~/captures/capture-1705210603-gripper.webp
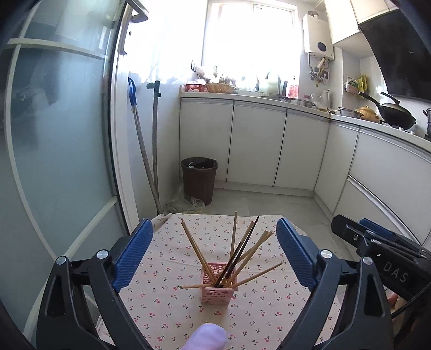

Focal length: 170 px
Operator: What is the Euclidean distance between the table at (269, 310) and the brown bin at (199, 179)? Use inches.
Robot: 33.8
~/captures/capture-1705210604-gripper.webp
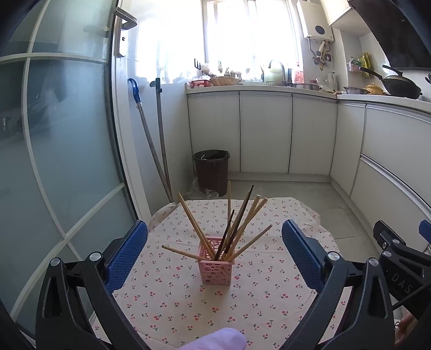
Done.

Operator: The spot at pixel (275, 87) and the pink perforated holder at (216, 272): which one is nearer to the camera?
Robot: pink perforated holder at (216, 272)
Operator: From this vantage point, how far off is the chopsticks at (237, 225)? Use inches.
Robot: 13.0
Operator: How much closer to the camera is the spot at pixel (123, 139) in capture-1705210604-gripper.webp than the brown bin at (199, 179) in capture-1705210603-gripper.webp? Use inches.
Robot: 25.3
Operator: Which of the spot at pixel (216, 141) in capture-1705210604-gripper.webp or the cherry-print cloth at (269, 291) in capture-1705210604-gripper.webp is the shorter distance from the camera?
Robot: cherry-print cloth at (269, 291) in capture-1705210604-gripper.webp
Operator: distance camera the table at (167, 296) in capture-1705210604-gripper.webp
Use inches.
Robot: 11.6
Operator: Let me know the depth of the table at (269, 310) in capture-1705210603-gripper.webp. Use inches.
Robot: 11.6
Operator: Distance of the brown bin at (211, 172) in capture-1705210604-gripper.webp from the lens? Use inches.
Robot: 42.9
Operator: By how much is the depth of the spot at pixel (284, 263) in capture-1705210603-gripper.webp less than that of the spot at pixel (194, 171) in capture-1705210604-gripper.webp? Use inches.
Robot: 37.4
